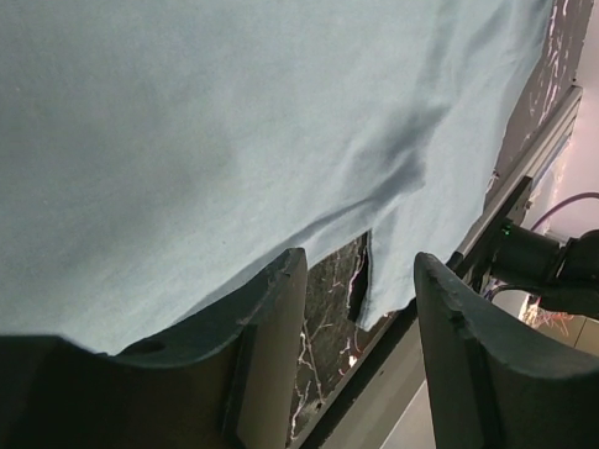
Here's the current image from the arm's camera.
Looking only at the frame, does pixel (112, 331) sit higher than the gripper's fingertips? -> No.
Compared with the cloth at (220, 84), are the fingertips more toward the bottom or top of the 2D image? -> The fingertips are nearer the bottom of the 2D image than the cloth at (220, 84).
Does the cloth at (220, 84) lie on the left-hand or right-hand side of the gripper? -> Going by the photo, left.
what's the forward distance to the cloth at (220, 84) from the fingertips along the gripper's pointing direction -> 0.046 metres more.
